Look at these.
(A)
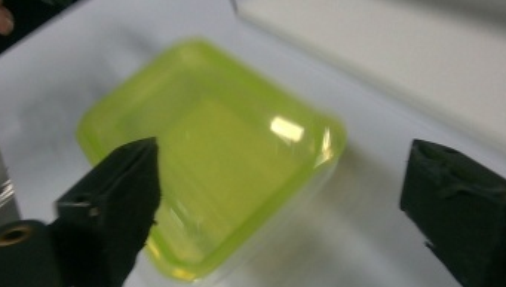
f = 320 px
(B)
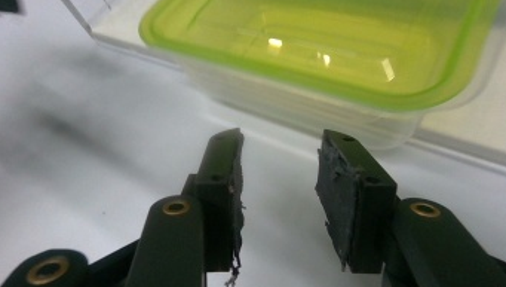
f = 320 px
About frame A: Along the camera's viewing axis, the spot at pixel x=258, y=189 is 8.2 in out.
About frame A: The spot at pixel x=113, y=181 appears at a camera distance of 2.8 in.
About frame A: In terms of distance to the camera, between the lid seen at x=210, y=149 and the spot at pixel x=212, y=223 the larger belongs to the lid seen at x=210, y=149.
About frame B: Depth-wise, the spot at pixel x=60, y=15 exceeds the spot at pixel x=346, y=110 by 6.1 in.
